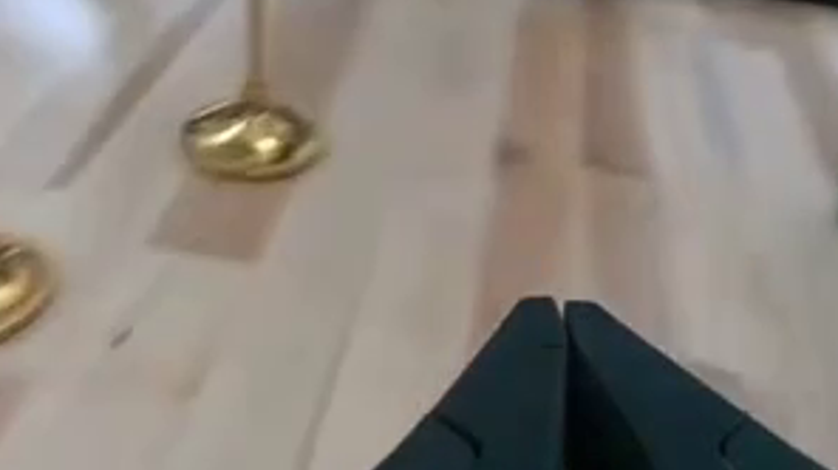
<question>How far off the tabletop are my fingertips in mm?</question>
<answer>169 mm.</answer>
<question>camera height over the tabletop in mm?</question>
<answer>244 mm.</answer>
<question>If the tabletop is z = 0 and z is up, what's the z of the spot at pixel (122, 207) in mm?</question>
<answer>0 mm.</answer>
